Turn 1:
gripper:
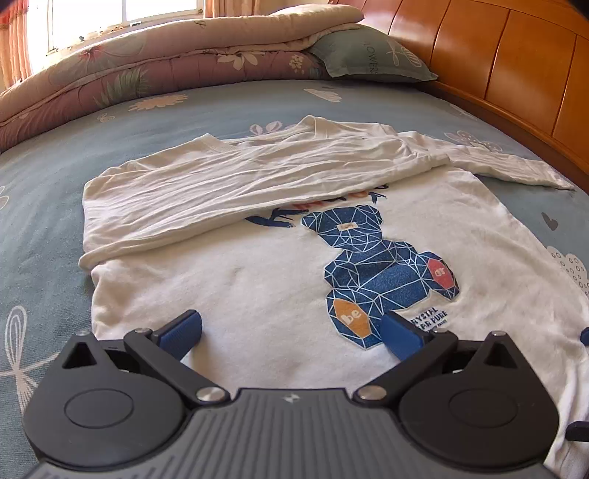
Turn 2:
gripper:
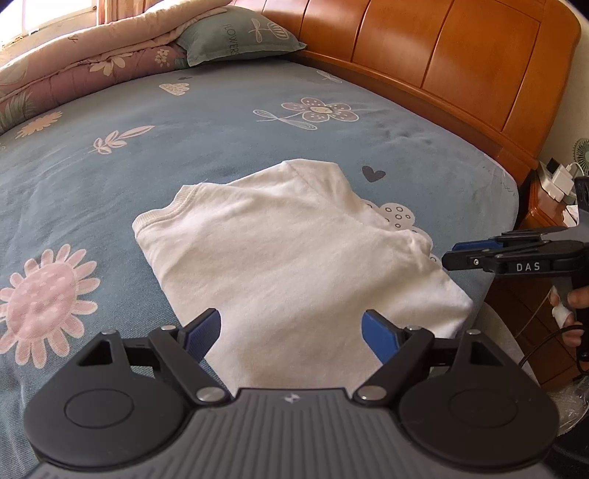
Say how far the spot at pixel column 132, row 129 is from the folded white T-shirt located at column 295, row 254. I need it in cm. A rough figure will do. 40
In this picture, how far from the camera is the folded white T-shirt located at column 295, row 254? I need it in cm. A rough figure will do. 22
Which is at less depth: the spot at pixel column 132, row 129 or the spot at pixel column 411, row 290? spot at pixel column 411, row 290
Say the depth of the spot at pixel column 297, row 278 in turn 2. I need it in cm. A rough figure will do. 20
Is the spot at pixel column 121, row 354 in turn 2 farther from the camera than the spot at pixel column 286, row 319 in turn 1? No
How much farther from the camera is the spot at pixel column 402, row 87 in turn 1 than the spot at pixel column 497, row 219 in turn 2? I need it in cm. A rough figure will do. 42
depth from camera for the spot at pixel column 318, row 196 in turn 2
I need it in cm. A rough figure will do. 27
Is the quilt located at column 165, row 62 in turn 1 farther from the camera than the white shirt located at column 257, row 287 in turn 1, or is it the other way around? quilt
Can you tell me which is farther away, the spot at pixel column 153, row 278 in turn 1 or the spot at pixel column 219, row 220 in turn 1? spot at pixel column 219, row 220 in turn 1
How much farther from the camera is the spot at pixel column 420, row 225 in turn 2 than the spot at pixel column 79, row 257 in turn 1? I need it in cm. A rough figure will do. 14
